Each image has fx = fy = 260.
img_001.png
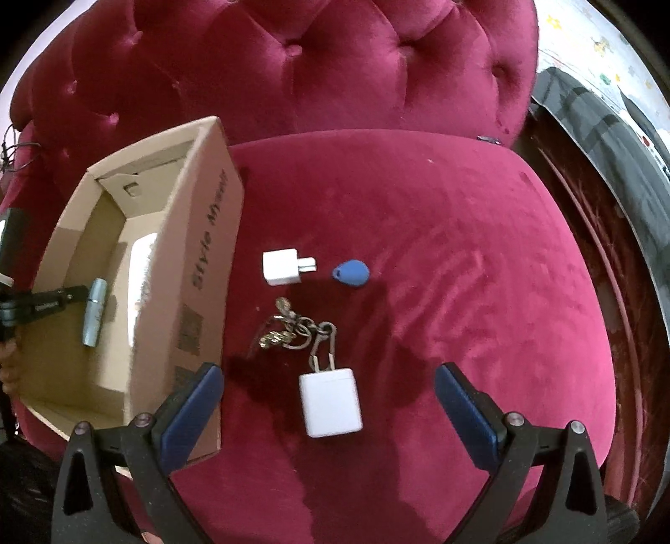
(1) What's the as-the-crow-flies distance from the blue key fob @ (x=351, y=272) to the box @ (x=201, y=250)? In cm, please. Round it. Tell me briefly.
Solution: Best guess: 14 cm.
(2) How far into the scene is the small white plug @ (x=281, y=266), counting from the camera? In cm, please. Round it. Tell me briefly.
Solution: Roughly 22 cm.
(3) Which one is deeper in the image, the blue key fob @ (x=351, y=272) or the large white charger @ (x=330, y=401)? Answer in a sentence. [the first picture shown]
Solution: The blue key fob is the more distant one.
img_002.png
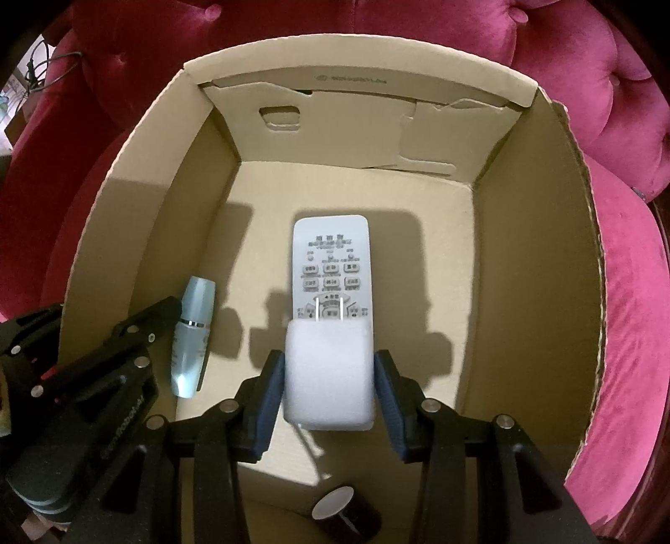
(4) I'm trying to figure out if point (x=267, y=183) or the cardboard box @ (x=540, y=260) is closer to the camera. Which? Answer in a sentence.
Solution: It's the cardboard box @ (x=540, y=260).
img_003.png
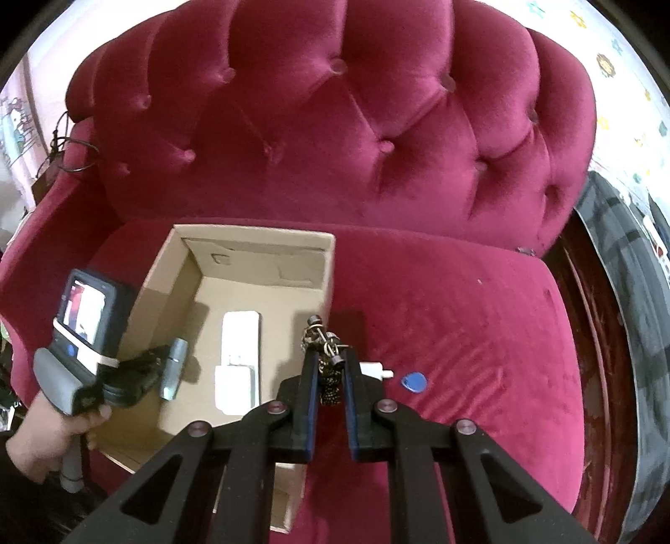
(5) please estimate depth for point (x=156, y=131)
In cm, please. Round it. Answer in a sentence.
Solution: I'd say 34 cm.
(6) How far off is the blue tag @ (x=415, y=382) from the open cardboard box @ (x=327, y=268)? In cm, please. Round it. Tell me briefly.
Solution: roughly 19 cm
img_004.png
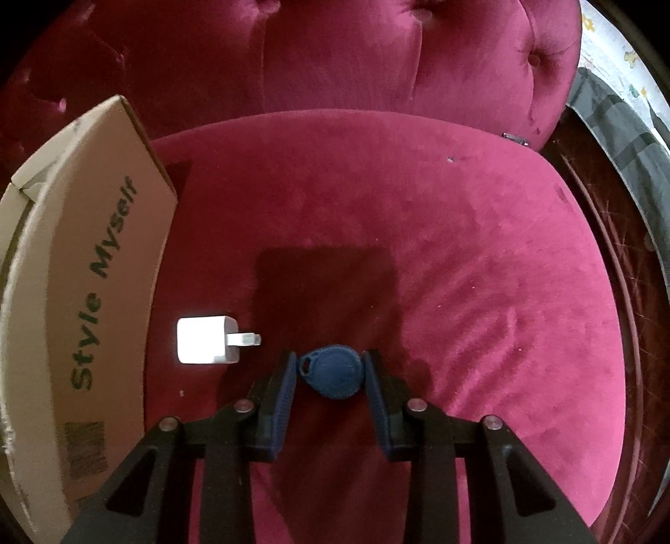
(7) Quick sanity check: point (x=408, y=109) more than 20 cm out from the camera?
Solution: Yes.
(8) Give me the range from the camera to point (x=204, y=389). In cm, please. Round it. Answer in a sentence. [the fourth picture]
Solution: I'd estimate 14 cm.
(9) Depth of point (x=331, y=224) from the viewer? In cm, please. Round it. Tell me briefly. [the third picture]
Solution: Somewhere near 47 cm.
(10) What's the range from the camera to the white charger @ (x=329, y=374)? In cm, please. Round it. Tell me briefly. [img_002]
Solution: About 10 cm.
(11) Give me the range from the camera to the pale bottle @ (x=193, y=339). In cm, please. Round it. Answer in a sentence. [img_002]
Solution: The depth is 15 cm.
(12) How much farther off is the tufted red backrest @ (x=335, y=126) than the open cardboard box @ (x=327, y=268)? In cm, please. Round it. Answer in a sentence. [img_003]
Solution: I'd say 8 cm.
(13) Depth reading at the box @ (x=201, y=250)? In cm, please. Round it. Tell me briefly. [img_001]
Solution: About 19 cm from the camera.
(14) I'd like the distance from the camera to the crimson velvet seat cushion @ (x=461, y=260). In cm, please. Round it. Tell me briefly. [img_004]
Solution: About 17 cm from the camera.
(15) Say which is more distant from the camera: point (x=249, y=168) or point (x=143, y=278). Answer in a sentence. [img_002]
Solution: Point (x=249, y=168) lies farther out.
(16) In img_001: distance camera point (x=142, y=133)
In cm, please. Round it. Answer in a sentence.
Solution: I'd say 31 cm.
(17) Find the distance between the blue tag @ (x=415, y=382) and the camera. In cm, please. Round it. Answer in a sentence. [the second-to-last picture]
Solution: I'd say 31 cm.
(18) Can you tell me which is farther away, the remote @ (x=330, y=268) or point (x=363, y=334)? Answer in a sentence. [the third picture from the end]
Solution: It's the remote @ (x=330, y=268).
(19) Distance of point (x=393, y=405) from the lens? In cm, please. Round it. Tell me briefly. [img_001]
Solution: 20 cm from the camera.
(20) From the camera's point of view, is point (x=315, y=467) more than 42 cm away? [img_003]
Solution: No.
